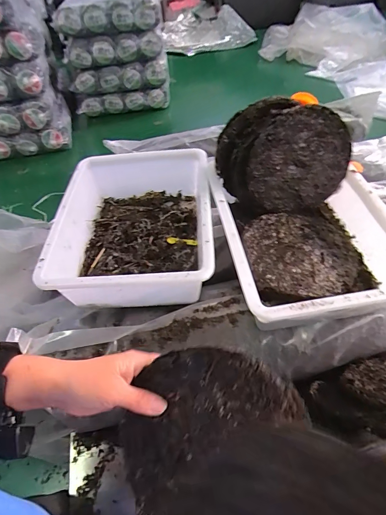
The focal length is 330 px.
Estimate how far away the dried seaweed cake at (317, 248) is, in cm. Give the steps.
Endpoints: (241, 231), (377, 286)
Actual span ≈ 26.7 cm
Span in pixels = √((377 − 241)² + (286 − 231)²) = 147 px
Depth = focal length × actual span ÷ span in pixels = 330 × 26.7 ÷ 147 = 59.9 cm
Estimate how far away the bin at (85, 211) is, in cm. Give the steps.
Endpoints: (34, 270), (214, 270)
Actual span ≈ 35.0 cm
Span in pixels = 214 − 34 = 180 px
Depth = focal length × actual span ÷ span in pixels = 330 × 35.0 ÷ 180 = 64.2 cm
